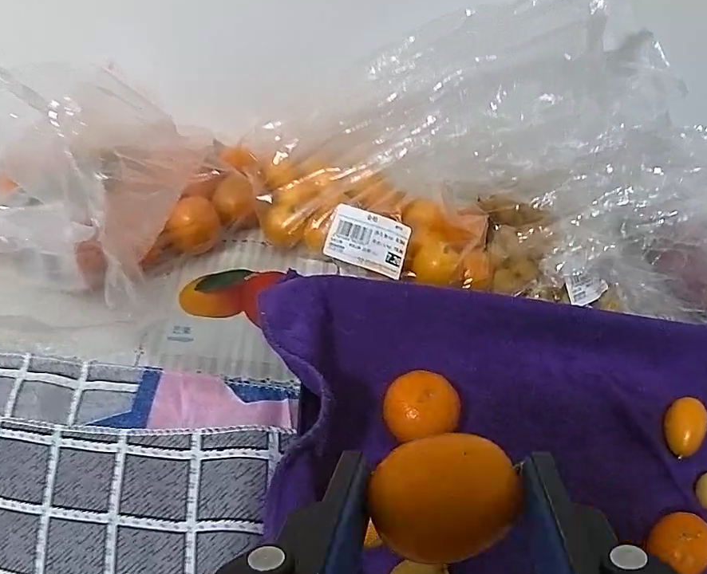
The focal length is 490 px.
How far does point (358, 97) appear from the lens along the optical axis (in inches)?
11.68

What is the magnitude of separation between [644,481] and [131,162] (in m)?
0.35

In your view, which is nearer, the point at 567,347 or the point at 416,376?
the point at 416,376

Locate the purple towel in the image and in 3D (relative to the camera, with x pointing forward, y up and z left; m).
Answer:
[533,362], at (0.302, -0.048, -0.116)

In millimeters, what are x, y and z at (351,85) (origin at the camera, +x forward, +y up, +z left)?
(301, 130, 5)

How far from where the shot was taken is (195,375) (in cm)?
26.8

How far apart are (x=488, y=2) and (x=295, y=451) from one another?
318 mm

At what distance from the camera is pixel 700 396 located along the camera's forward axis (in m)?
0.30

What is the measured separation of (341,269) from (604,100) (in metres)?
0.23

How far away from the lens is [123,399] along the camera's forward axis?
9.83 inches

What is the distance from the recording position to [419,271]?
324mm

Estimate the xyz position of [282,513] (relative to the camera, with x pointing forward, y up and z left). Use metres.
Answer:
(0.187, -0.092, 0.032)

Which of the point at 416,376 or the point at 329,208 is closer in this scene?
the point at 416,376

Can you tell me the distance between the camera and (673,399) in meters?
0.29

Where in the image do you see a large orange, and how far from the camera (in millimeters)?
[444, 497], 93 millimeters

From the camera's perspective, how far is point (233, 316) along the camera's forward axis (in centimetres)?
30.2

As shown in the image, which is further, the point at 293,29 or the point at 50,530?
the point at 293,29

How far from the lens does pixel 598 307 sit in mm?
326

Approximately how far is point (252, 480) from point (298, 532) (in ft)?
0.52
